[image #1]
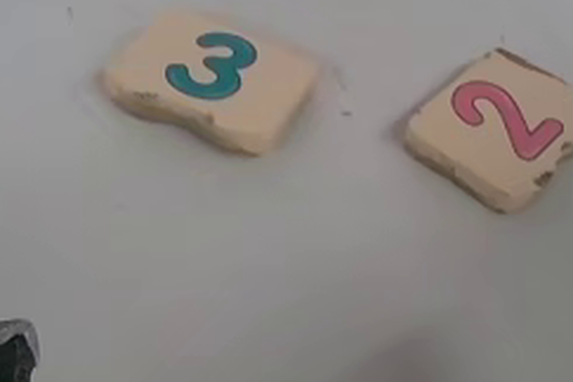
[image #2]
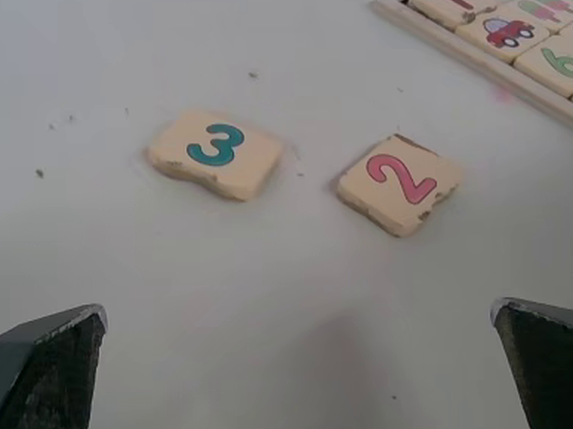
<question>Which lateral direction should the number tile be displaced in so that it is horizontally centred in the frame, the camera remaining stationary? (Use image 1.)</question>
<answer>left</answer>
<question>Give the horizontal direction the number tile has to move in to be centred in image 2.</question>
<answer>left</answer>
